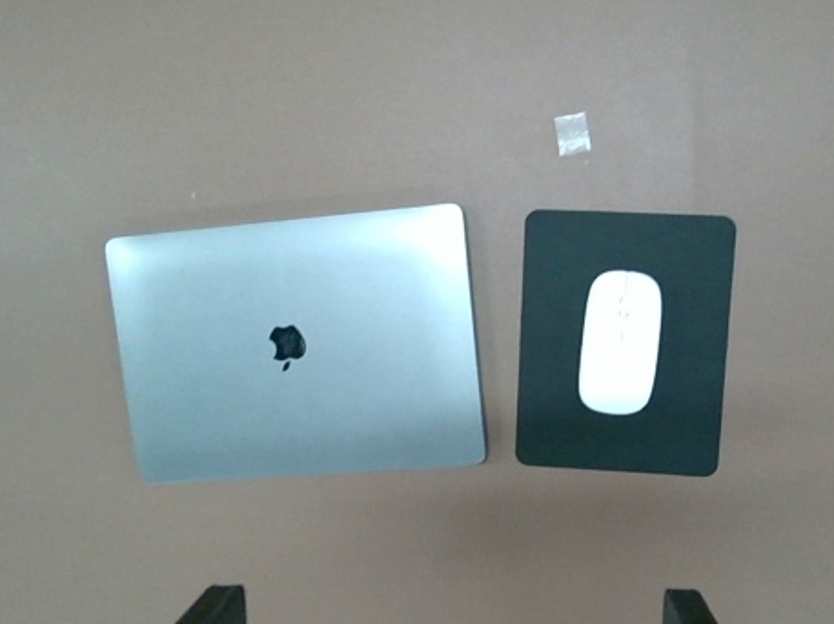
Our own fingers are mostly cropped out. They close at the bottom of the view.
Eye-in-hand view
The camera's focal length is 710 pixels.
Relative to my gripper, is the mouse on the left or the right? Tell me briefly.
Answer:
Right, I think.
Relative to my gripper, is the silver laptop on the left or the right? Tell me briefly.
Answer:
Left, I think.
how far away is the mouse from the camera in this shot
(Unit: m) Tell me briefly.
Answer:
About 0.552m.
